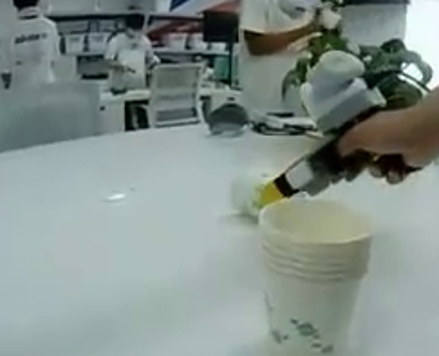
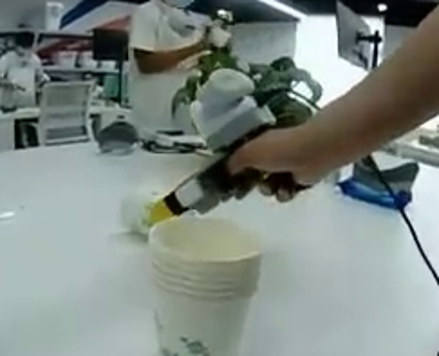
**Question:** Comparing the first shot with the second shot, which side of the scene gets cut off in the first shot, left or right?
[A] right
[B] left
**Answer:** A

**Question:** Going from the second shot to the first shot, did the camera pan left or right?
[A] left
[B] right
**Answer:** A

